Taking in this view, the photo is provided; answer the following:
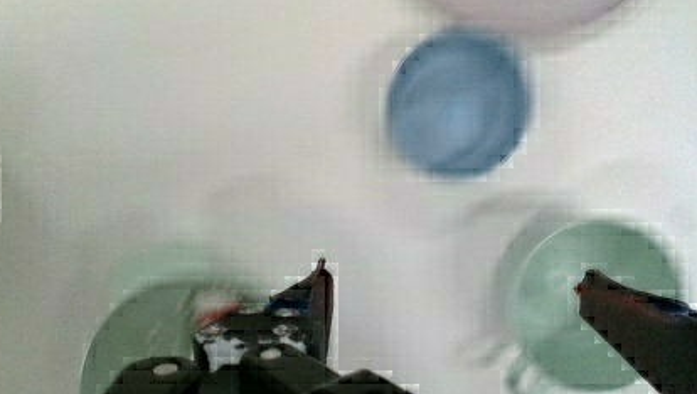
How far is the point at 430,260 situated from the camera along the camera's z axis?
0.430 m

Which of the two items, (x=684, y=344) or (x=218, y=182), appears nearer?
(x=684, y=344)

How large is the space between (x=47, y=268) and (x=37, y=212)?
0.150 feet

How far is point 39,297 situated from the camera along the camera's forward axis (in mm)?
423

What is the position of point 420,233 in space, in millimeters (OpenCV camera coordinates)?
(59, 30, 429)

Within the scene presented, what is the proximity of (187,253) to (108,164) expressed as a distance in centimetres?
9.5

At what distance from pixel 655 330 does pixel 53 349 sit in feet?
1.444

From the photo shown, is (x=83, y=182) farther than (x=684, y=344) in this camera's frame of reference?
Yes

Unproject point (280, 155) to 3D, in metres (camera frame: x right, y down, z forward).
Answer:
(-0.056, -0.034, 0.423)

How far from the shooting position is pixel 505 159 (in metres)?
0.425

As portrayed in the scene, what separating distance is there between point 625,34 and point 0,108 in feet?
1.671

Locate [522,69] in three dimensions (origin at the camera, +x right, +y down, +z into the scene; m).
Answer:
(0.142, -0.104, 0.422)

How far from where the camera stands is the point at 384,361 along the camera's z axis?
433mm

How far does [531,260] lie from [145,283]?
31.4 centimetres

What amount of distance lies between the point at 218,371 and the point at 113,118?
363mm

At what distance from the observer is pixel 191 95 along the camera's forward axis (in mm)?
417

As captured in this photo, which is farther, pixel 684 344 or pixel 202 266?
pixel 202 266

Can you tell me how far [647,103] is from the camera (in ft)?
1.416

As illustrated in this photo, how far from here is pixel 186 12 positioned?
409mm

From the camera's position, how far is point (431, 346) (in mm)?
432

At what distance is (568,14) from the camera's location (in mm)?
427
